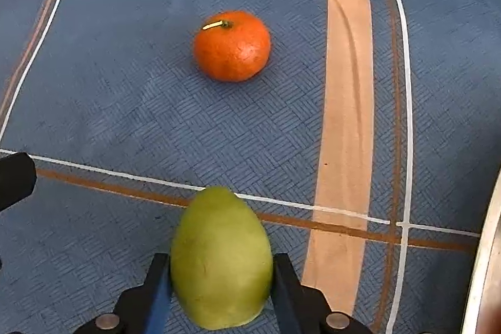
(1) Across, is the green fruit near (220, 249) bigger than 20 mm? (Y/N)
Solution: Y
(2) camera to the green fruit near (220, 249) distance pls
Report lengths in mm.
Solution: Close to 103 mm.
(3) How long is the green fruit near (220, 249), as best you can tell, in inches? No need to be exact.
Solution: My estimate is 2 in.
